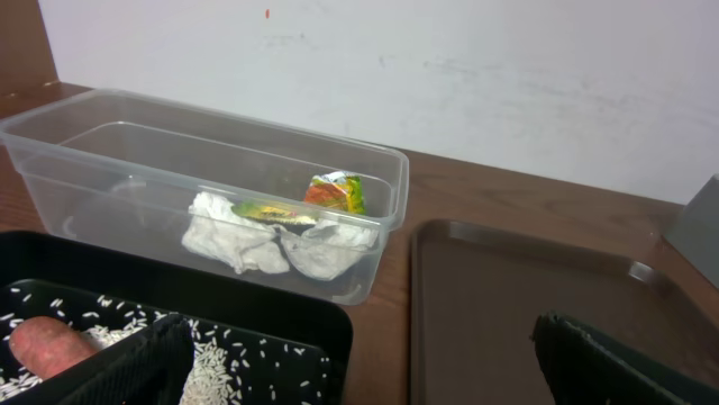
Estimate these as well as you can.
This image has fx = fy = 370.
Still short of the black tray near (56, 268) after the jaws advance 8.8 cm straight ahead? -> Yes.
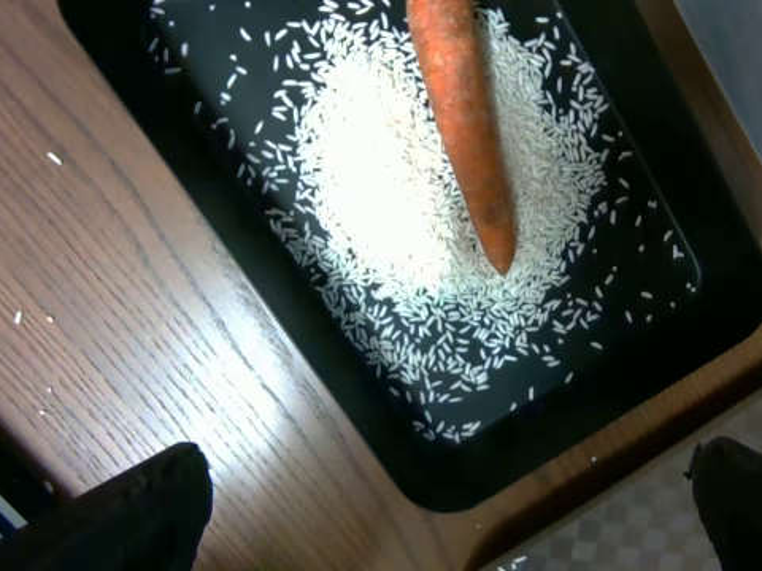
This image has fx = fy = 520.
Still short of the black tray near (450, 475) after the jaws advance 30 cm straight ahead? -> No.
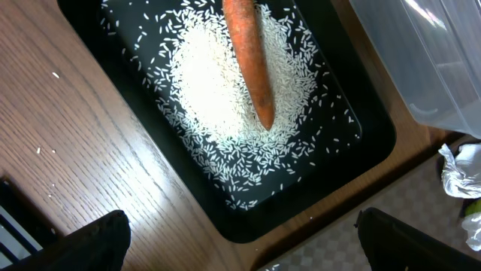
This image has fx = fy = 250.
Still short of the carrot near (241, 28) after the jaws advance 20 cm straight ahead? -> No.
